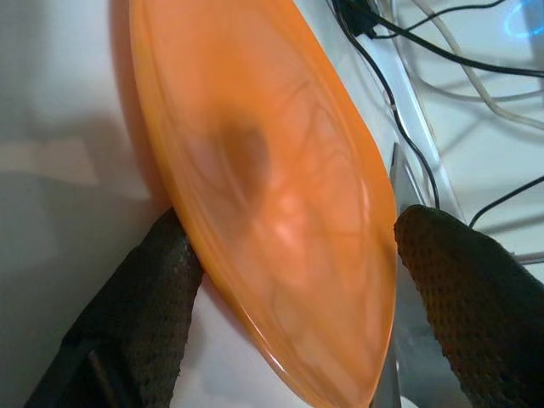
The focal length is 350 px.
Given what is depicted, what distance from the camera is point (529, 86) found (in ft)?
1.430

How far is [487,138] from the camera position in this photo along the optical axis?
19.51 inches

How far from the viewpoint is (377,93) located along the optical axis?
0.452m

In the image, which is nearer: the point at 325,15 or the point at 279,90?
the point at 279,90

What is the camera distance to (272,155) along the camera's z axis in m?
0.159

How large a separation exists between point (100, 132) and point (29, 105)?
0.052 feet

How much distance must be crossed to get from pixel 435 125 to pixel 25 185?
53.9 cm

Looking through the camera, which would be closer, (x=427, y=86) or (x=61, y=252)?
(x=61, y=252)

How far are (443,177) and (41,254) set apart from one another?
1.883ft

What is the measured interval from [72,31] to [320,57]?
0.594 ft

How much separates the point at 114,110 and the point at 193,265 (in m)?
0.049

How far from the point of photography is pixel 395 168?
405mm

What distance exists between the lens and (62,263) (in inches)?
2.97

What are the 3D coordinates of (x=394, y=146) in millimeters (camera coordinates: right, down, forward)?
(157, -77, 439)

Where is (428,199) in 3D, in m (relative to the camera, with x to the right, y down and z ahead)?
(0.249, -0.011, 0.545)

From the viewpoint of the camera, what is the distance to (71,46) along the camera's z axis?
8.9 cm

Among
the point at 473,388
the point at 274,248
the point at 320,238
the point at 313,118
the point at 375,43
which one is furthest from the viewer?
the point at 375,43

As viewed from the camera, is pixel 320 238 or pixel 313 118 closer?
pixel 320 238

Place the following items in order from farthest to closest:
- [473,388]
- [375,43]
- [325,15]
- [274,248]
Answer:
1. [375,43]
2. [325,15]
3. [274,248]
4. [473,388]

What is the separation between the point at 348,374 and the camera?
143 millimetres

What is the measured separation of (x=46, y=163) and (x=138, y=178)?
22mm

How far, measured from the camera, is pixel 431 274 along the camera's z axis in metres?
0.082

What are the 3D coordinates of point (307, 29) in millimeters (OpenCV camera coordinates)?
(23, -120, 229)
